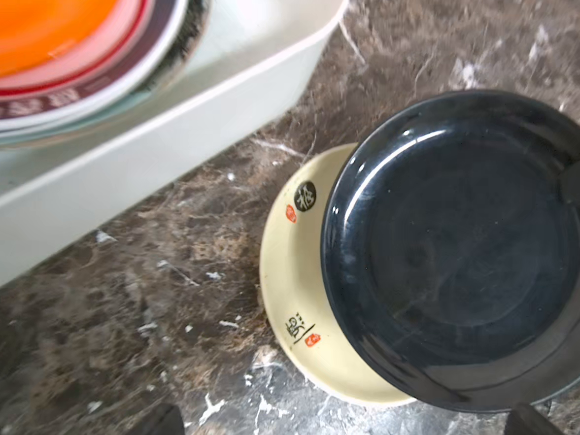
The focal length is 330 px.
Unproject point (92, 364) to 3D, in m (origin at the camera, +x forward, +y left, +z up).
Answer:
(0.179, 0.096, -0.069)

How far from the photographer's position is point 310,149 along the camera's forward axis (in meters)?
0.227

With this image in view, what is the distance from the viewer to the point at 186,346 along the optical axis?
18.7 cm

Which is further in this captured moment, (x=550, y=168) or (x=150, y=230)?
(x=150, y=230)

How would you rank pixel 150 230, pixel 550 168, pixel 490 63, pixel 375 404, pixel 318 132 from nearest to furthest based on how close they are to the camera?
pixel 550 168 → pixel 375 404 → pixel 150 230 → pixel 318 132 → pixel 490 63

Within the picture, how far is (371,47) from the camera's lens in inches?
10.08

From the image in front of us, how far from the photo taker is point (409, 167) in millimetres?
171

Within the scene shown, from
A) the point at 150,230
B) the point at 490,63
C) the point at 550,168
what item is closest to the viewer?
the point at 550,168

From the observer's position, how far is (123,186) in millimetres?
161

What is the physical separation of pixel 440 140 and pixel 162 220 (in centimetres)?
15.9

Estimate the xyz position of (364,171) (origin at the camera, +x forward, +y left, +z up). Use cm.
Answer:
(17.3, -4.0, 2.2)

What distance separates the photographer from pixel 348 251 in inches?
6.89

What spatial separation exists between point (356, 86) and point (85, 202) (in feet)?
0.599

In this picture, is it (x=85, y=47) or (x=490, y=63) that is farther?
(x=490, y=63)

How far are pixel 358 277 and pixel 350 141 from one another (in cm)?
10.0

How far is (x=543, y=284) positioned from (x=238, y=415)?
0.571ft

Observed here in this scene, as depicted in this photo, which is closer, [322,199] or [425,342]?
[425,342]

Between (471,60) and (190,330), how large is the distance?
0.959 ft

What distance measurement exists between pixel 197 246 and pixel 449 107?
155 mm

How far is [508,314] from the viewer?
0.153 meters

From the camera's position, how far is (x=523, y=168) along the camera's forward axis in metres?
0.156

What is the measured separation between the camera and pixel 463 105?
158 mm

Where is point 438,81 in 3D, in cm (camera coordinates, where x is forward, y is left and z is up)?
(26.1, -12.2, 10.5)
